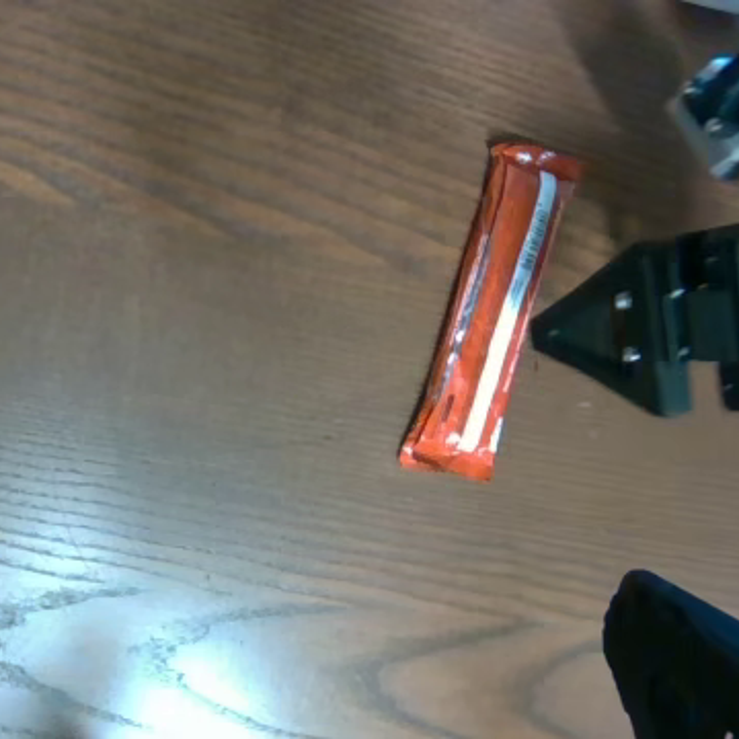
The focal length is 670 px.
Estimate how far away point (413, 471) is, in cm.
36.3
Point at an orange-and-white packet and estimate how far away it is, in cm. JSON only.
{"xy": [452, 440], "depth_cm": 34.9}
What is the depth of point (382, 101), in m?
0.35
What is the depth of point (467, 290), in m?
0.35
